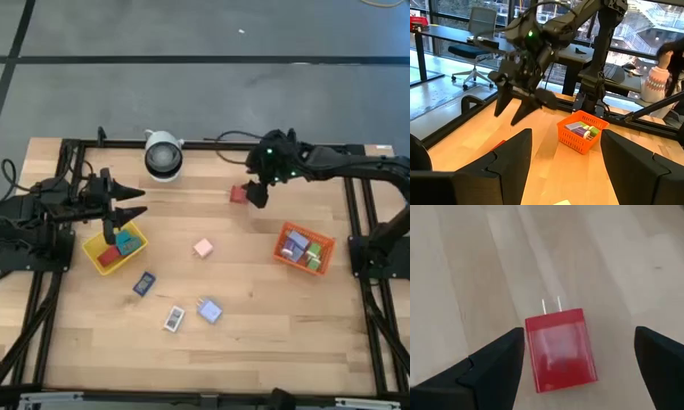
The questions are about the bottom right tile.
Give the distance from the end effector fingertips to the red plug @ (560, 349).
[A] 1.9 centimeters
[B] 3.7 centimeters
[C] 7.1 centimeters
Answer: C
